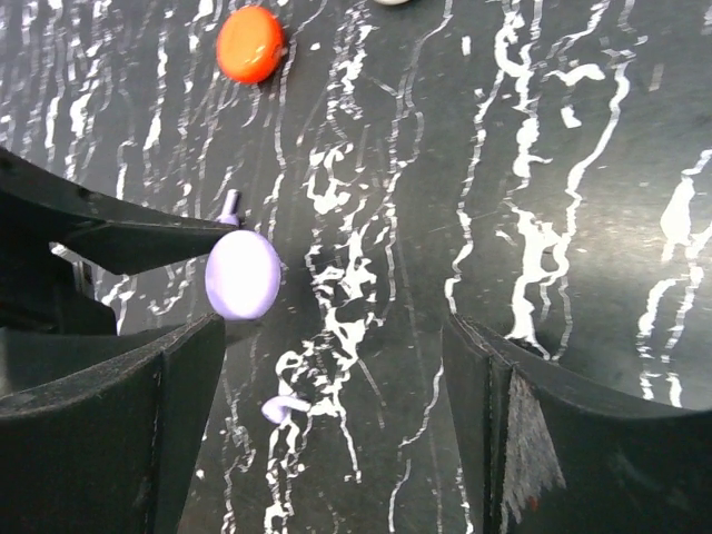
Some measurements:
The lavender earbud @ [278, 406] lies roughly 0.159 meters from the fingertips.
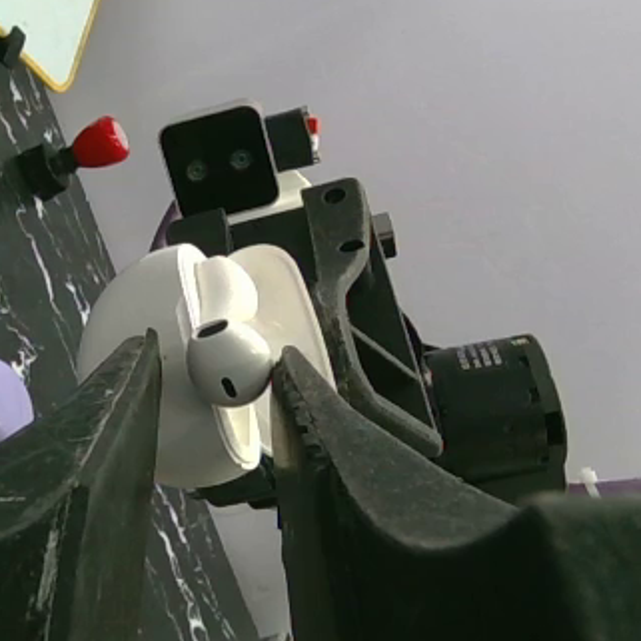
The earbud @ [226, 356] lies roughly 0.005 meters from the fingertips.
